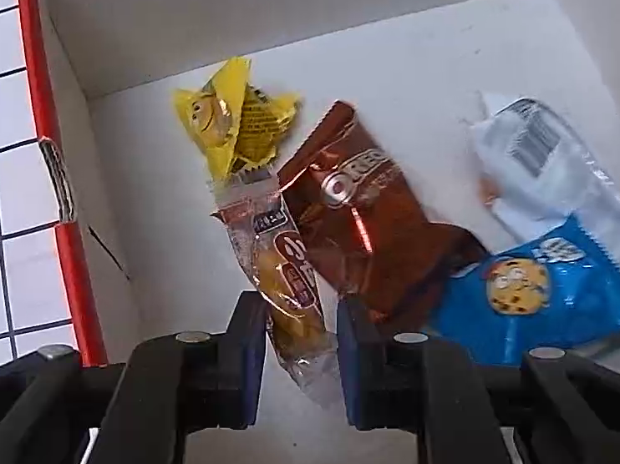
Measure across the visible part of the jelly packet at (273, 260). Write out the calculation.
Physical span ≈ 5.7 cm
Opposite edges: (239, 175), (321, 377)
Span in the image = √((321 - 239)² + (377 - 175)²) = 218 px
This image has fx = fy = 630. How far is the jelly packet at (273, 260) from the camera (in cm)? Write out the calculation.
Depth = focal length × physical span / span in the image = 630 × 5.7 / 218 = 16.5 cm
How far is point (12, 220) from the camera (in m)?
0.28
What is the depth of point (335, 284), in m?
0.23
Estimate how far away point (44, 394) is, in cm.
7.8
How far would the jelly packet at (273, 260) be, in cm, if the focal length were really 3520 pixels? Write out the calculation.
Depth = focal length × physical span / span in the image = 3520 × 5.7 / 218 = 92.0 cm
